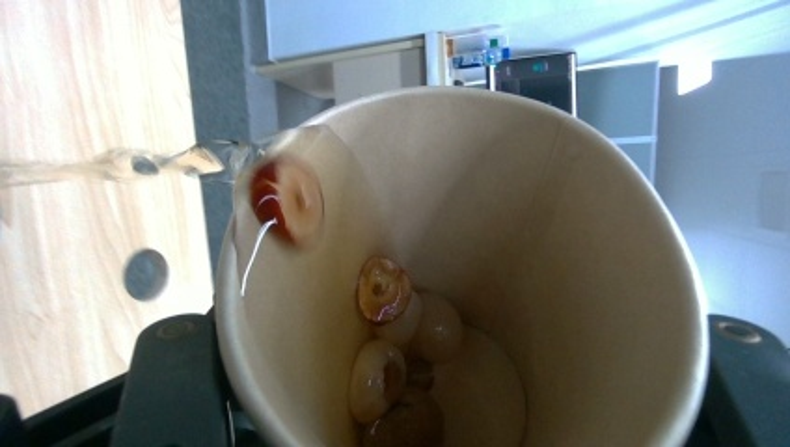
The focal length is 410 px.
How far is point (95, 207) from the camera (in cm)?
33.9
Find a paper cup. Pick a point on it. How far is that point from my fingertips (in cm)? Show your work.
Where the fingertips would meet: at (426, 246), depth ≈ 11.2 cm
Paper cup: at (485, 280), depth ≈ 14.6 cm
Forward = object depth − fingertip depth = 14.6 − 11.2 = 3.4 cm
Right of the fingertips ≈ 2.4 cm
Down from the fingertips ≈ 1.4 cm
Total distance = √(forward² + right² + down²) = √(3.4² + 2.4² + 1.4²) = 4.4 cm
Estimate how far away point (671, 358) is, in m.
0.063
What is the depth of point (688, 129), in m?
2.148
